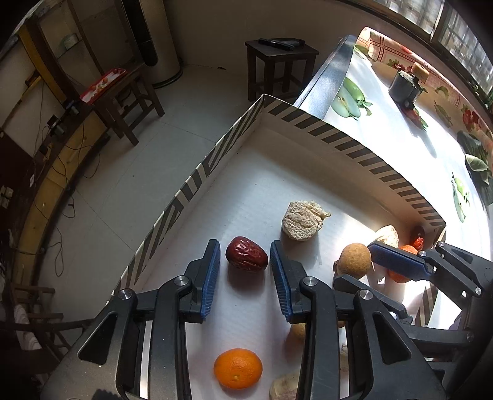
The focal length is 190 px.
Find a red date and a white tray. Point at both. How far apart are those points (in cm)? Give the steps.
Red date: at (246, 254), depth ≈ 11.1 cm
White tray: at (354, 141), depth ≈ 12.7 cm
Gap across the image ≈ 11.7 cm
Depth gap = 12.7 - 11.1 = 1.6 cm
Total distance = sqrt(gap across the image^2 + depth gap^2) = sqrt(11.7^2 + 1.6^2) = 11.8 cm
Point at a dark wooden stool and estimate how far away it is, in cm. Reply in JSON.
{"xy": [269, 73], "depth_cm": 84.9}
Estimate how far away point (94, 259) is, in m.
0.84
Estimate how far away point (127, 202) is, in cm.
97.5
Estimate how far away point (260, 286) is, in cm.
12.2
